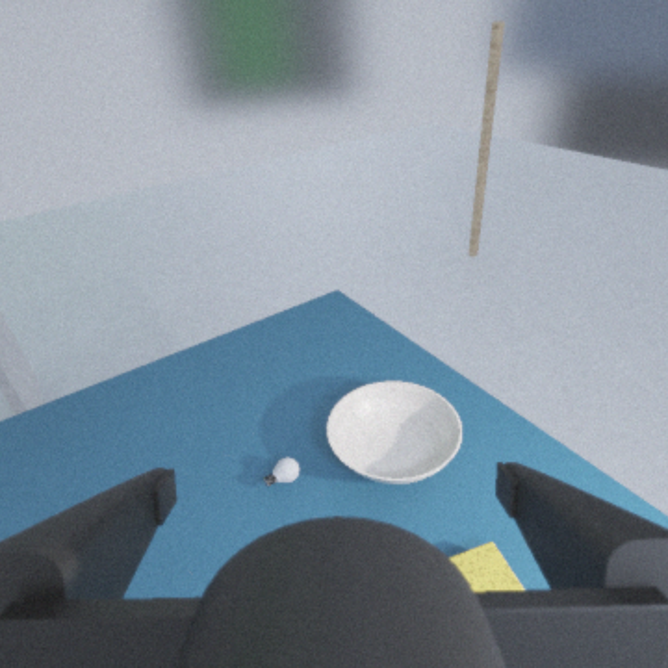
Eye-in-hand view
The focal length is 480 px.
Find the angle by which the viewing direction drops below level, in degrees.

35

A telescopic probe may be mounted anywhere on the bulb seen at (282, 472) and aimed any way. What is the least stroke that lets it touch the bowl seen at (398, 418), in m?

0.05

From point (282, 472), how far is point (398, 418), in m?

0.19

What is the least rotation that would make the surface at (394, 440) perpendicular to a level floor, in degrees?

90

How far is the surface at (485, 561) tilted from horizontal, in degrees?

0

